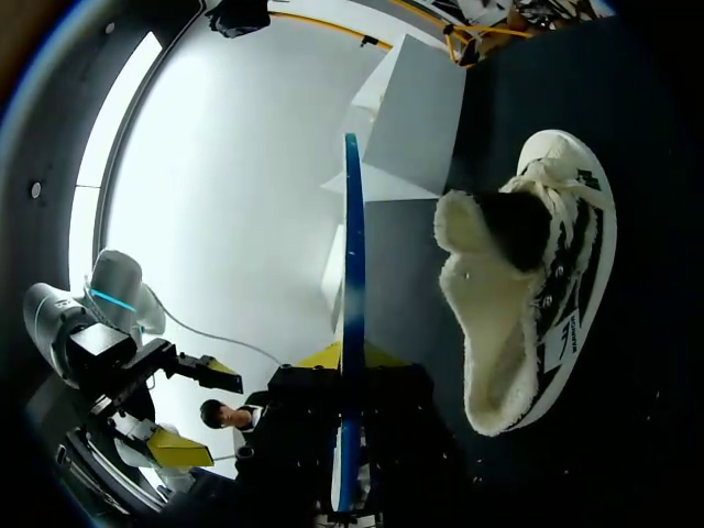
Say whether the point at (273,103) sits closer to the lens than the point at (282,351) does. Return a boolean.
True

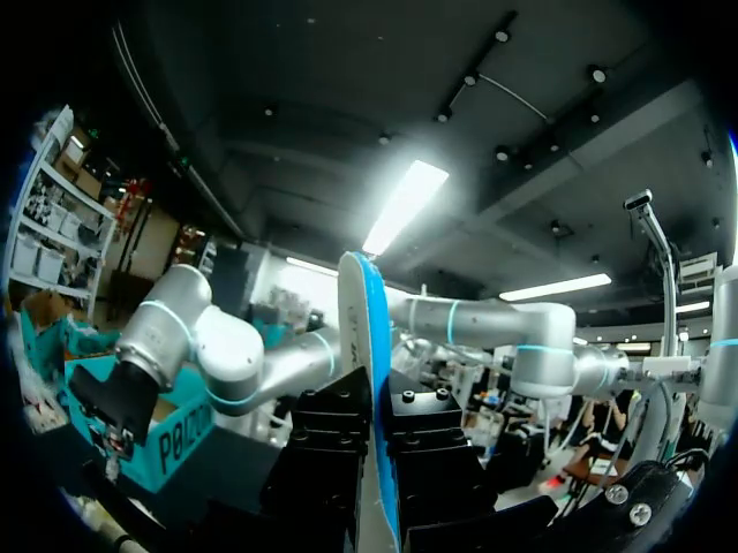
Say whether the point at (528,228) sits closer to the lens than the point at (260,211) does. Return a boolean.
True

